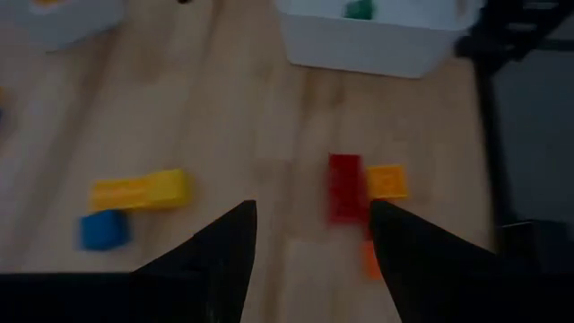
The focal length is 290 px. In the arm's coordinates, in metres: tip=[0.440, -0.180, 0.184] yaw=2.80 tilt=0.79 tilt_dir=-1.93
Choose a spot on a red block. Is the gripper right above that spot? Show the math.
Red block: pixel (347, 184)
Spot straight below the gripper: (298, 267)
Gap right in the picture ≈ 0.046 m
Gap up in the picture ≈ 0.071 m
Picture right, in the arm's axes = (cos(yaw), sin(yaw)) = (cos(2.80), sin(2.80)) = (-0.942, 0.335)
Picture up, in the arm's axes = (-sin(yaw), cos(yaw)) = (-0.335, -0.942)
Move = gap right × picture right + gap up × picture up = 0.046 × (-0.942, 0.335) + 0.071 × (-0.335, -0.942) = (-0.067, -0.051) m
New position = tip + move = (0.440, -0.180) + (-0.067, -0.051) = (0.373, -0.231) m
Length of the move = √((-0.067)² + (-0.051)²) = 0.084 m
Lined up (within 0.02 m)? 0.084 ≥ 0.02, so no
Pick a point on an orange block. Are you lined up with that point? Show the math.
Orange block: pixel (369, 264)
Spot straight below the gripper: (298, 267)
Gap right in the picture ≈ 0.061 m
Gap up in the picture ≈ 0.001 m
Picture right, in the arm's axes = (cos(yaw), sin(yaw)) = (cos(2.80), sin(2.80)) = (-0.942, 0.335)
Picture up, in the arm's axes = (-sin(yaw), cos(yaw)) = (-0.335, -0.942)
Move = gap right × picture right + gap up × picture up = 0.061 × (-0.942, 0.335) + 0.001 × (-0.335, -0.942) = (-0.058, 0.019) m
New position = tip + move = (0.440, -0.180) + (-0.058, 0.019) = (0.382, -0.161) m
Length of the move = √((-0.058)² + 0.019²) = 0.061 m
Lined up (within 0.02 m)? 0.061 ≥ 0.02, so no
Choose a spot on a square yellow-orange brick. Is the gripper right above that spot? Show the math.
Square yellow-orange brick: pixel (386, 176)
Spot straight below the gripper: (298, 267)
Gap right in the picture ≈ 0.083 m
Gap up in the picture ≈ 0.078 m
Picture right, in the arm's axes = (cos(yaw), sin(yaw)) = (cos(2.80), sin(2.80)) = (-0.942, 0.335)
Picture up, in the arm's axes = (-sin(yaw), cos(yaw)) = (-0.335, -0.942)
Move = gap right × picture right + gap up × picture up = 0.083 × (-0.942, 0.335) + 0.078 × (-0.335, -0.942) = (-0.104, -0.046) m
New position = tip + move = (0.440, -0.180) + (-0.104, -0.046) = (0.336, -0.226) m
Length of the move = √((-0.104)² + (-0.046)²) = 0.114 m
Lined up (within 0.02 m)? 0.114 ≥ 0.02, so no
